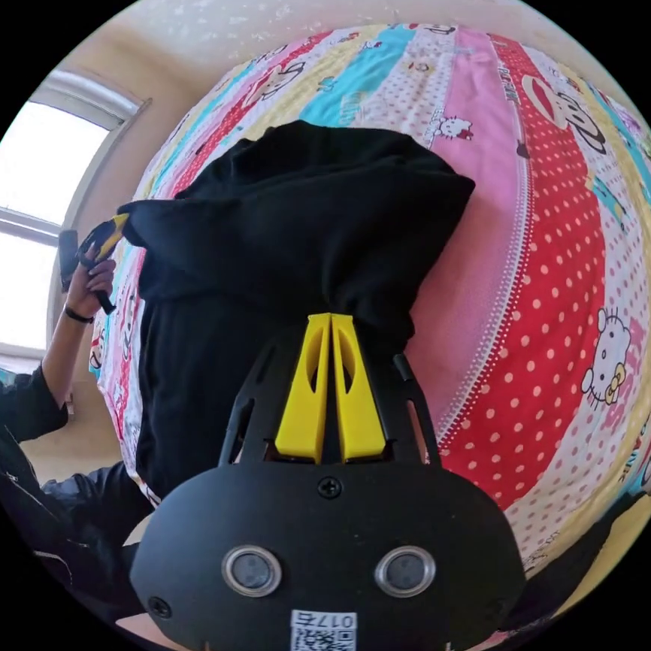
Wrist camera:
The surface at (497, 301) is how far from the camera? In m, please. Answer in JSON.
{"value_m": 0.122}
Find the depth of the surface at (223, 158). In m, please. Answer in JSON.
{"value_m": 0.231}
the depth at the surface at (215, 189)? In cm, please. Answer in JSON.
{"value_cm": 23.8}
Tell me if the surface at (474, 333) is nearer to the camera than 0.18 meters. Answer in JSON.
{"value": true}
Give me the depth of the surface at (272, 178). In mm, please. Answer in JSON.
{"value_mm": 191}
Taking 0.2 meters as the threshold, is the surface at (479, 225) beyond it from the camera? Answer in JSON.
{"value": false}
